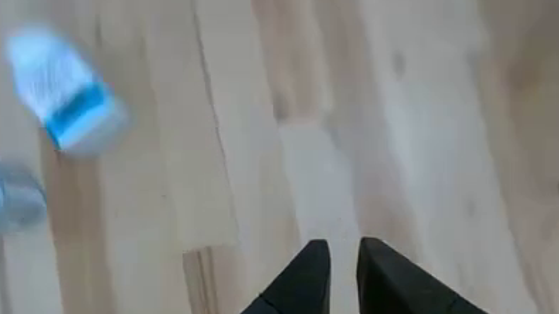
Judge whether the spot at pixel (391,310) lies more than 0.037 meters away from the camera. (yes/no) yes
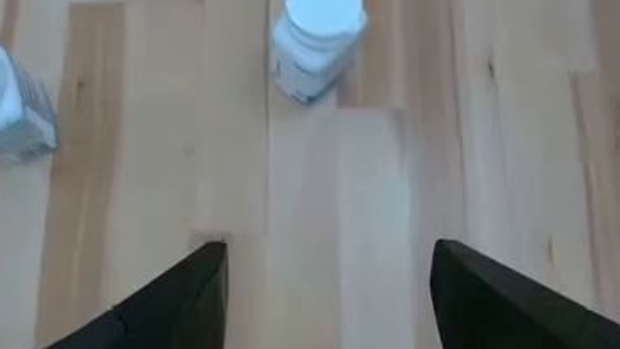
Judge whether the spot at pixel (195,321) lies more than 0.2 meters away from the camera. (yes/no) no
